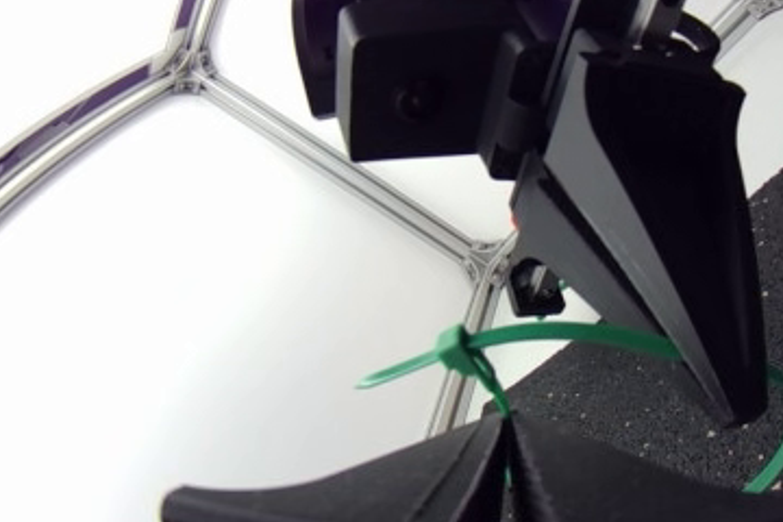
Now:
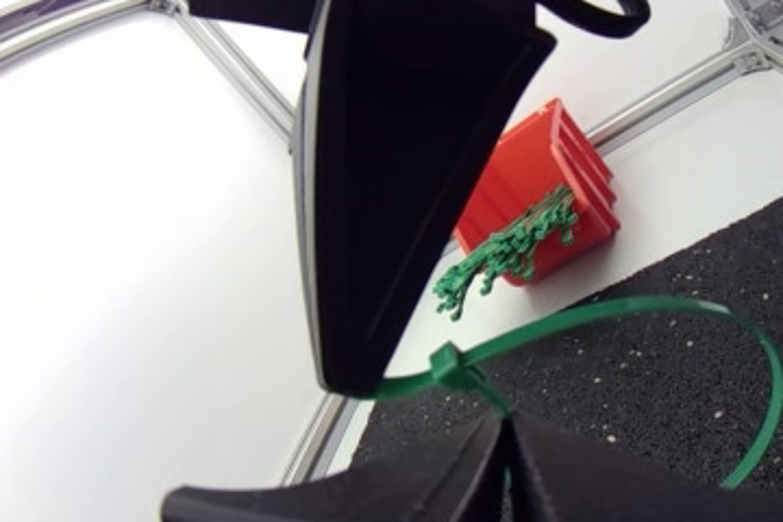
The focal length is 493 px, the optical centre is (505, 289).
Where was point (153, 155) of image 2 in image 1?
[216, 227]
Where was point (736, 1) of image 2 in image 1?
out of view
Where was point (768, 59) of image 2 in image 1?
out of view
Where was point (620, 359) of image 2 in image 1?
hidden
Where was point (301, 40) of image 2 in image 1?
hidden
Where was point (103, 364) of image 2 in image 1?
[210, 430]
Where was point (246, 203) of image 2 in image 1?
[318, 252]
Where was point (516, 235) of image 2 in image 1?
hidden
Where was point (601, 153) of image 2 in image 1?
hidden
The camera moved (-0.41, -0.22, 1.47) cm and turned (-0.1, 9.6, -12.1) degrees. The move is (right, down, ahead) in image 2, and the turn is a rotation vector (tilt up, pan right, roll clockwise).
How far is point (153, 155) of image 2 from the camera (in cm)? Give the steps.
Same point in image 1: (216, 227)
Lens distortion: too large to triangulate
Depth ≈ 57.2 cm
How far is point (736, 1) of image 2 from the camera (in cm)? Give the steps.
Same point in image 1: out of view, so can't triangulate
Depth ≈ 53.8 cm
